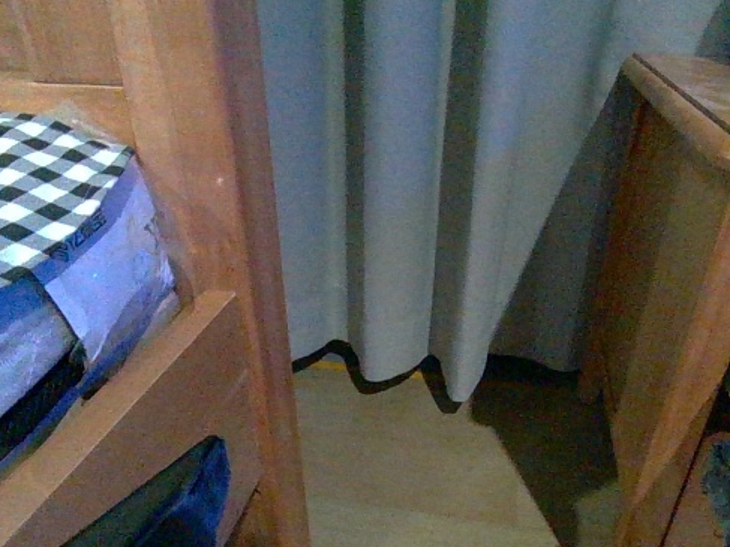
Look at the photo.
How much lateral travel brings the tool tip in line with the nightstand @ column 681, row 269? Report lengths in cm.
The sideways correction needed to align the end effector with the nightstand @ column 681, row 269 is 20.0 centimeters to the right.
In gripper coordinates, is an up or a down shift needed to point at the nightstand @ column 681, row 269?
In the end effector's frame, the vertical direction toward the nightstand @ column 681, row 269 is down.
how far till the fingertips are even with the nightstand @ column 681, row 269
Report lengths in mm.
Moving straight along its axis, the tool tip reaches the level of the nightstand @ column 681, row 269 after 345 millimeters.
